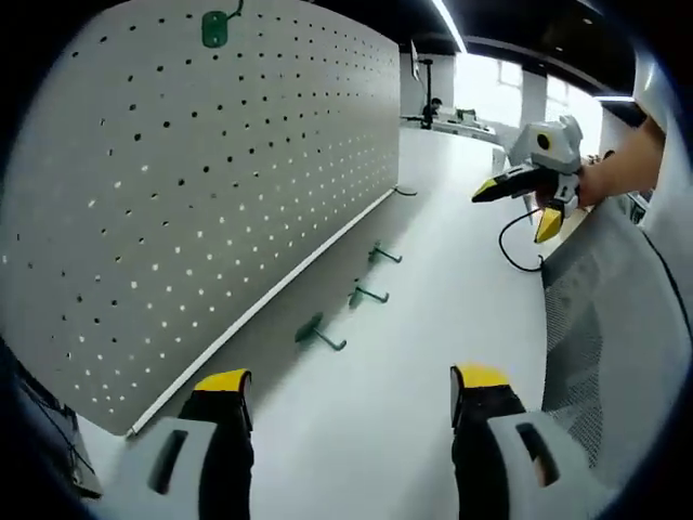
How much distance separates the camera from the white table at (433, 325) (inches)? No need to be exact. Around 10 inches.
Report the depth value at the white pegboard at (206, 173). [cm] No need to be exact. I'd say 16 centimetres.
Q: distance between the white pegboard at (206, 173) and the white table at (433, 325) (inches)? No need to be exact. Around 11 inches, point to point.
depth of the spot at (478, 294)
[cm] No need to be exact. 27 centimetres, roughly.
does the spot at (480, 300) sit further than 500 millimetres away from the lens no
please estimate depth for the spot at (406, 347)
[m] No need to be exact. Somewhere near 0.22 metres.
